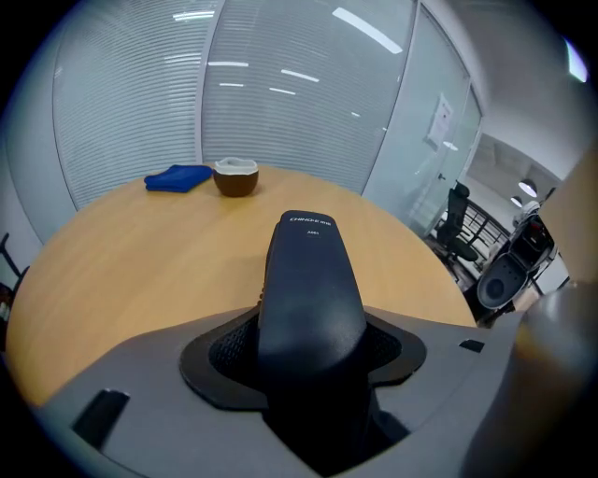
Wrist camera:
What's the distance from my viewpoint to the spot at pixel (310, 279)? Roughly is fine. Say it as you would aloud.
Eight centimetres
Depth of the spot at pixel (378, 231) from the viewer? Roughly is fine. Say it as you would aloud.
Twenty-nine centimetres
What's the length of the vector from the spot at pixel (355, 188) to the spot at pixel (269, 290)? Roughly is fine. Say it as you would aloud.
One hundred four centimetres
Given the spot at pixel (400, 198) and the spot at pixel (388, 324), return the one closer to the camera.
The spot at pixel (388, 324)
